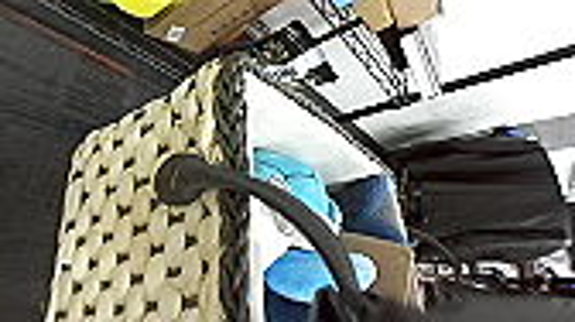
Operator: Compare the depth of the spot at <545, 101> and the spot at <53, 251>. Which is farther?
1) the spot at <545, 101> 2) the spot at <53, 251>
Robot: 1) the spot at <545, 101>
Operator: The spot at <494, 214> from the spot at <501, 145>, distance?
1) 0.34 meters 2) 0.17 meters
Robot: 1) 0.34 meters
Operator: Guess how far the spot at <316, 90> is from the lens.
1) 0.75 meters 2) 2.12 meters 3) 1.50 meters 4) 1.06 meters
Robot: 3) 1.50 meters
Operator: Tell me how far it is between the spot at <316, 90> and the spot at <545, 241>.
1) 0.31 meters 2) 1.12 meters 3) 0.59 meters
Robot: 2) 1.12 meters
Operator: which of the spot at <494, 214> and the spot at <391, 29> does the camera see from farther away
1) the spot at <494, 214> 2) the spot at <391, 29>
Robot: 1) the spot at <494, 214>
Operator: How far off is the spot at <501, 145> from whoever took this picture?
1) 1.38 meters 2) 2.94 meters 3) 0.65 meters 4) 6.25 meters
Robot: 1) 1.38 meters
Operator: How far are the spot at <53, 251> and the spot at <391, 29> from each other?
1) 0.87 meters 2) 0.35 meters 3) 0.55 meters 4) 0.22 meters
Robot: 1) 0.87 meters
